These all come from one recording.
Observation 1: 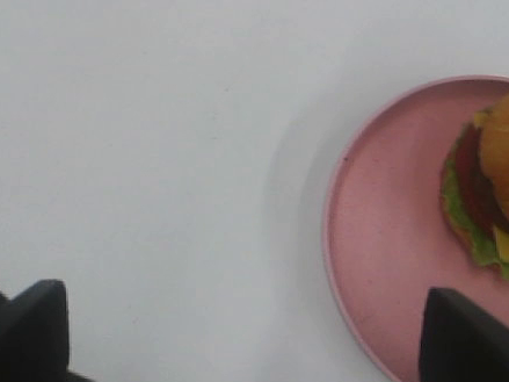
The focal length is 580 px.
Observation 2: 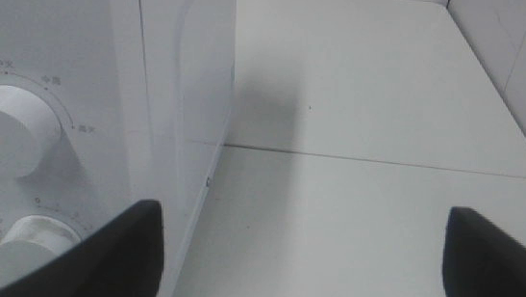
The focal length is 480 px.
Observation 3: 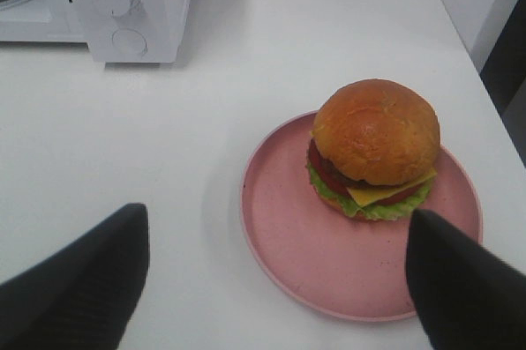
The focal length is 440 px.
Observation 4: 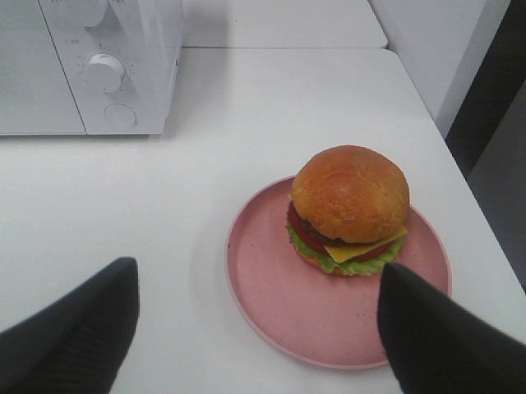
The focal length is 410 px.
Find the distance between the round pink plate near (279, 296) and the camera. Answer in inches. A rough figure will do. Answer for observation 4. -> 14 in
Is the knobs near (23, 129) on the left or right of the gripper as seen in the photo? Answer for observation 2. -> Left
